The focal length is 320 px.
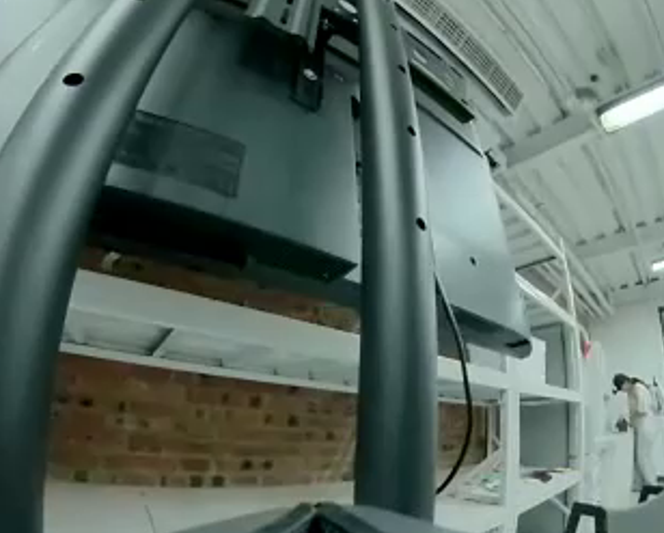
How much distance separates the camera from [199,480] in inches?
34.43

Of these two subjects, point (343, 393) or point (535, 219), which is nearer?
point (343, 393)

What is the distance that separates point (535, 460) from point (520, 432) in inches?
7.71

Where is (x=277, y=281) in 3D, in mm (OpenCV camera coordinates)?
(-50, 13, 296)

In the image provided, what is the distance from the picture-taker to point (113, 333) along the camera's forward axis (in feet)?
2.198

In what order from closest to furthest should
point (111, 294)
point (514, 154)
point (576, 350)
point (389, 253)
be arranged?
point (389, 253) < point (111, 294) < point (576, 350) < point (514, 154)

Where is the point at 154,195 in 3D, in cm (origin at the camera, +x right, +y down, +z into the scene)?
(-11.8, -5.2, 20.7)

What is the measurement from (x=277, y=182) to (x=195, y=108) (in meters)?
0.095

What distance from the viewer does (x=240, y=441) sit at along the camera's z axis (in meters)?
1.005

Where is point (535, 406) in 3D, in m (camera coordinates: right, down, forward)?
(1.261, 0.791, 1.696)

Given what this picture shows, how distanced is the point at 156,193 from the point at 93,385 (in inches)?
36.76

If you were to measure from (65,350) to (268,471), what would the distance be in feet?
2.642

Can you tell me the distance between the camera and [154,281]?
1.049 m

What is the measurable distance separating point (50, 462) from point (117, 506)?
305 mm

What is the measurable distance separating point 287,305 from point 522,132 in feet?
7.142

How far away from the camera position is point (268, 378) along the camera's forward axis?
107.5 cm

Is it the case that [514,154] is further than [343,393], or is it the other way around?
[514,154]

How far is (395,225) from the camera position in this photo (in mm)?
189

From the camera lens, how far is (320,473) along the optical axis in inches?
44.66

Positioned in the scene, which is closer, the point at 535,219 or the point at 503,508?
the point at 503,508

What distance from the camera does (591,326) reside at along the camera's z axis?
4176 mm

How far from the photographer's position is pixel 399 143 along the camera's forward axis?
8.70 inches

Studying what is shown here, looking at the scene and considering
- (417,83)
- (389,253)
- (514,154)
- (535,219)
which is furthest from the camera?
(535,219)
